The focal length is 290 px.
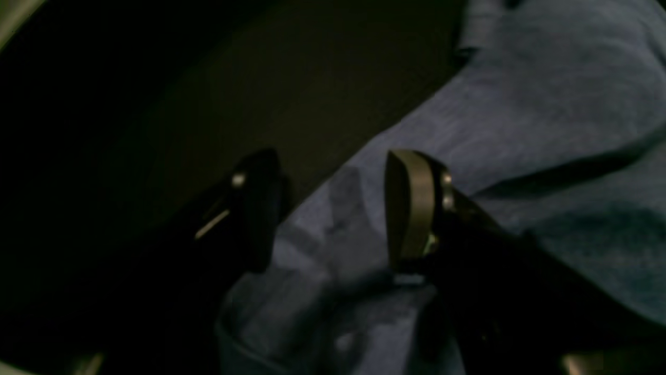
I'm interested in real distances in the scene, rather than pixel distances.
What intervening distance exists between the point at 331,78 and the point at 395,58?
0.144ft

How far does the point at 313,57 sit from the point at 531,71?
0.135 meters

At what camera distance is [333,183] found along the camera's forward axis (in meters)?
0.176

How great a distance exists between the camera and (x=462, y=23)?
0.595ft

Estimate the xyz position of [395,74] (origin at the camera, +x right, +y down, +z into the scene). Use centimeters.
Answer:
(4.0, -7.3, 18.4)

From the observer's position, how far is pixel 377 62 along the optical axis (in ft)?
0.617

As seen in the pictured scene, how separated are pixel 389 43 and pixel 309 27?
59mm

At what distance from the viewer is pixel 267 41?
208 millimetres

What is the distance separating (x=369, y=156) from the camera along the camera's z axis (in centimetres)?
17.5

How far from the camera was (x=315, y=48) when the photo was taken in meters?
0.199

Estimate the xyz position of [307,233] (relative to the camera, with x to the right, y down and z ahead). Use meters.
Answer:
(-0.015, 0.028, 0.171)

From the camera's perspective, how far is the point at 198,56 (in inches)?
8.52

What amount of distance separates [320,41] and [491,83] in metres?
0.115

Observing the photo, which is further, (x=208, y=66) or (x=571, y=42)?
(x=208, y=66)

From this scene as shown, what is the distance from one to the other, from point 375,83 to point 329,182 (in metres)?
0.072

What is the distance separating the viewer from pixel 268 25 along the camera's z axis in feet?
0.691

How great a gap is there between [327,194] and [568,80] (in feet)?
0.494

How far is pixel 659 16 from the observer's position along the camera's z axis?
0.513 ft

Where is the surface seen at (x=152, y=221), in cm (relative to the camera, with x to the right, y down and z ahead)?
(-12.0, 2.3, 19.2)
